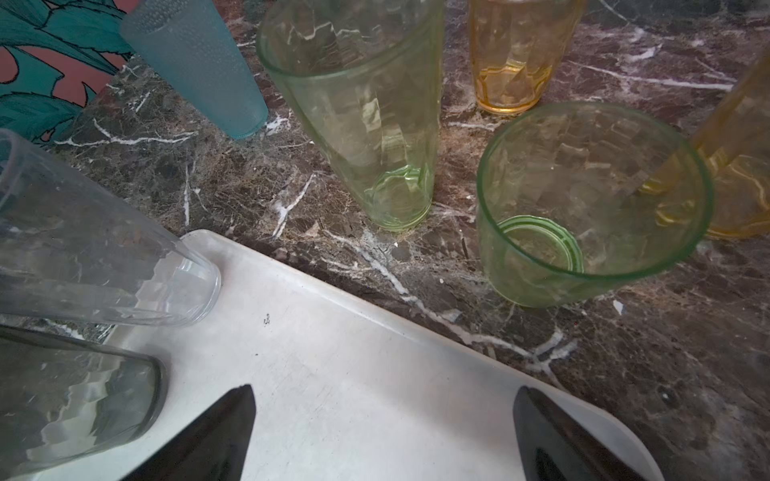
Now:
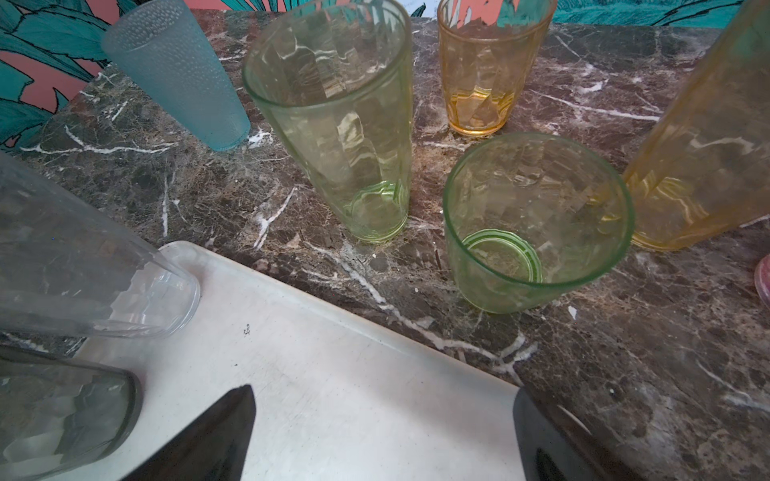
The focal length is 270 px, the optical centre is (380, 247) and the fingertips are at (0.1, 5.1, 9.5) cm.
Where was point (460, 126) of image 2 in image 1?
[489, 104]
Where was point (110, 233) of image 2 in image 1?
[134, 223]
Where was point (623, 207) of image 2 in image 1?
[697, 184]
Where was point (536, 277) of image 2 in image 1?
[576, 268]
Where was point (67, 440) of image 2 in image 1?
[100, 423]
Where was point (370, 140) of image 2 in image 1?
[395, 120]
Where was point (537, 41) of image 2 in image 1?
[581, 3]
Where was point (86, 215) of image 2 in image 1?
[111, 205]
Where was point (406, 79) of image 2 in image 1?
[437, 43]
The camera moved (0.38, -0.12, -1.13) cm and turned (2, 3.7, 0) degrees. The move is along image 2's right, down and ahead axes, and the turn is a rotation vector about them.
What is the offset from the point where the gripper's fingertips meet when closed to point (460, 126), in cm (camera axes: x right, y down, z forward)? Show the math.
Same point in image 1: (489, 104)
Lens distortion: small
Without the rotation = (489, 104) rotated by (-2, -3.7, 0) degrees = (468, 119)
Shift in x = 468 - 460 = 8 px, too small to triangulate
Depth ~ 26.5 cm
Right of the camera ~ 7.8 cm
Down from the camera ~ -11.1 cm
From the fingertips = (right, down, depth) - fingertips = (7.8, -11.1, 26.5) - (0.1, 5.1, 9.5) = (7.7, -16.2, 17.0) cm
Would closing now pinch that exact spot? no
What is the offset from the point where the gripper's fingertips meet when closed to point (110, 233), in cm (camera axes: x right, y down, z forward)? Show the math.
Same point in image 1: (134, 223)
Lens distortion: small, but non-square pixels can throw off triangulation
Depth ~ 17.7 cm
Right of the camera = (x - centre x) * depth / focal length = (110 - 380) * 17.7 / 270 = -17.7 cm
Down from the camera = (y - centre y) * depth / focal length = (233 - 247) * 17.7 / 270 = -0.9 cm
From the fingertips = (right, down, depth) - fingertips = (-17.7, -0.9, 17.7) - (0.1, 5.1, 9.5) = (-17.8, -6.0, 8.2) cm
Would closing now pinch that exact spot? no
